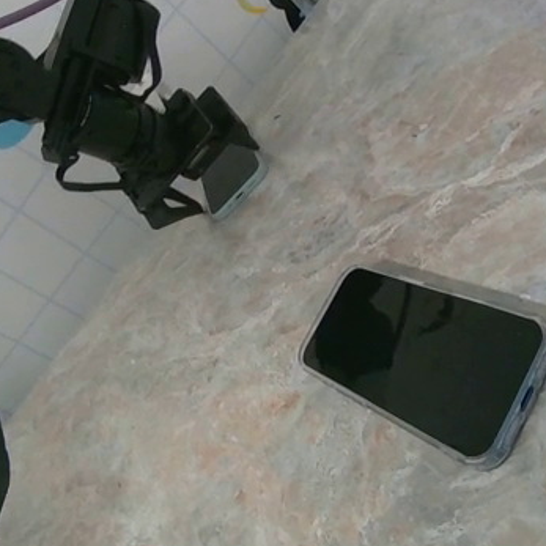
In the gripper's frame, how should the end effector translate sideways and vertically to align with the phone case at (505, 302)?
Right: 0.102 m / down: 0.103 m

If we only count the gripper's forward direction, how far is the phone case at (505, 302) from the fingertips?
0.194 m

